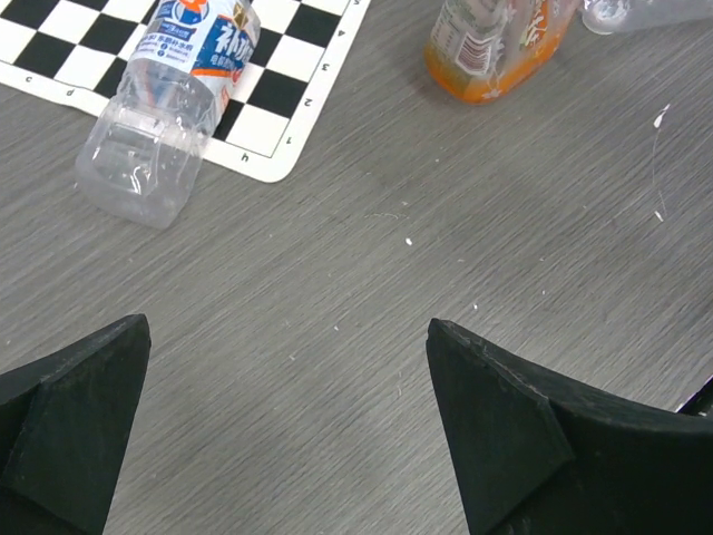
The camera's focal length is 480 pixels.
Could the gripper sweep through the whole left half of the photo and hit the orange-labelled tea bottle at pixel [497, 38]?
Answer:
no
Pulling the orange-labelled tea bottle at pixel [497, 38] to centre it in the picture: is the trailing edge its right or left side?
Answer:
right
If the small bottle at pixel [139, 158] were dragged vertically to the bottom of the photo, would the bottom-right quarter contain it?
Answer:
no
